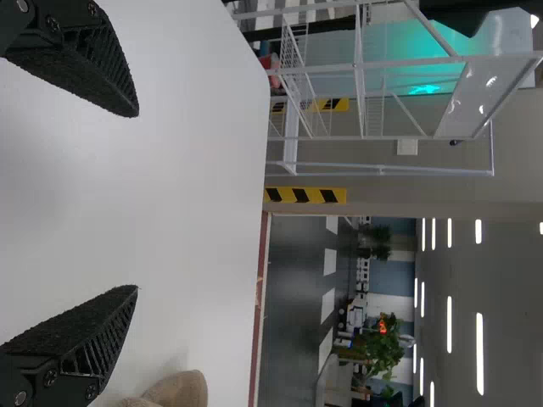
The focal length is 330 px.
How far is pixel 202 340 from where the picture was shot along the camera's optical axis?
0.41 meters

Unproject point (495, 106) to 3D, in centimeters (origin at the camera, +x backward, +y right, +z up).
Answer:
(-127.5, 86.9, 36.4)

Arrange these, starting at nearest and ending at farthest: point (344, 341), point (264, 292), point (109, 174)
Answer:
point (109, 174) < point (264, 292) < point (344, 341)

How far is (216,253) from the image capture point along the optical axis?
437mm

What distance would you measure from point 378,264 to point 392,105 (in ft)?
35.75

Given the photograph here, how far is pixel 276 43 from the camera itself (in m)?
2.52

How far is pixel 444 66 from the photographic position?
202.1 cm

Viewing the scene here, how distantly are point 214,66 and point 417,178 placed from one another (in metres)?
1.88

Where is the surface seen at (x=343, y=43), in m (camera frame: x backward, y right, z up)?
(-2.302, 0.502, 1.090)

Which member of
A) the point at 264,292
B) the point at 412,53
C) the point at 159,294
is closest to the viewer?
the point at 159,294

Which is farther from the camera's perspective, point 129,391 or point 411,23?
point 411,23

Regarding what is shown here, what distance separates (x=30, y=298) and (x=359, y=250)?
12717mm

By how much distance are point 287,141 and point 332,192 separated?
481mm

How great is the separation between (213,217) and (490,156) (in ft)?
6.03

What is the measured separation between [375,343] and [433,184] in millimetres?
7867

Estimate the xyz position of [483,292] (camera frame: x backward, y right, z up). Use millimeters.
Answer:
(-5344, 3437, -1503)

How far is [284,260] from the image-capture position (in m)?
3.84

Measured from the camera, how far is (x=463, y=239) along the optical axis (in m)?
6.52

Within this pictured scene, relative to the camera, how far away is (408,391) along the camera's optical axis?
9095 millimetres

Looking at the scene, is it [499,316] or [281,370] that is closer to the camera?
[281,370]

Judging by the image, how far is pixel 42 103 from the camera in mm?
209

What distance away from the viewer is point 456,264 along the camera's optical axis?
6.92m

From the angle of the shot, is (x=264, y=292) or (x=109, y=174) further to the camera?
(x=264, y=292)
